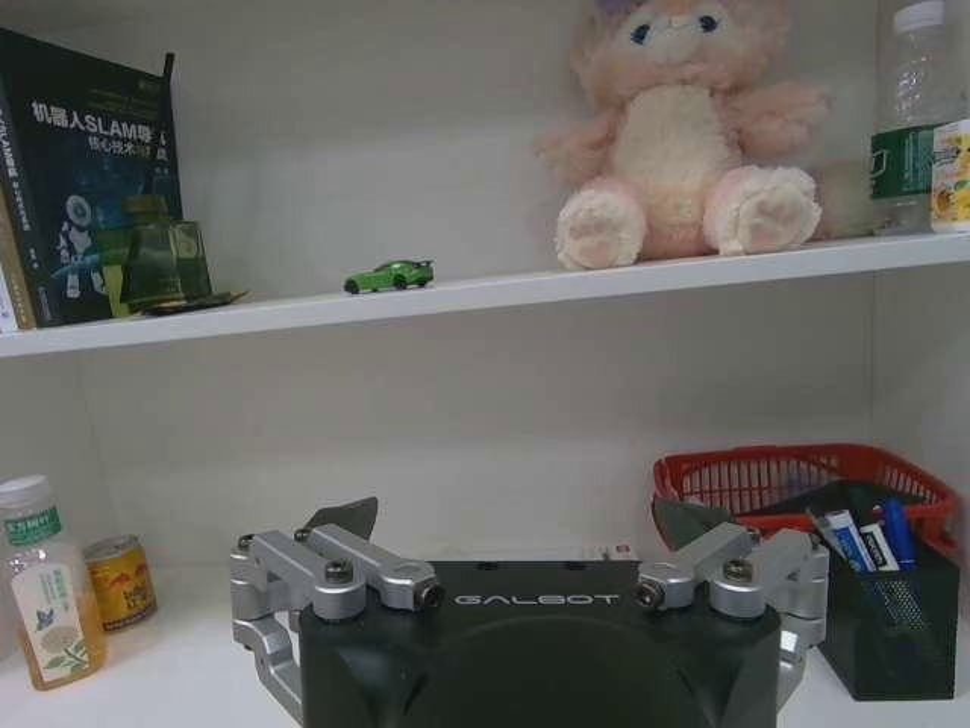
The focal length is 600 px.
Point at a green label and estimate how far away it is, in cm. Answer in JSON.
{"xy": [34, 527], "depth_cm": 56.2}
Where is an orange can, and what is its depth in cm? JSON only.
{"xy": [123, 580], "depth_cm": 65.4}
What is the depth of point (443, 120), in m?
0.656
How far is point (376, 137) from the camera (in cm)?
66.7
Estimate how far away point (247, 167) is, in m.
0.690
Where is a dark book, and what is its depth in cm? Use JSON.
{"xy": [84, 173], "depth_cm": 58.1}
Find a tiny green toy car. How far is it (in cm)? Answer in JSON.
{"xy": [390, 276], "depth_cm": 50.5}
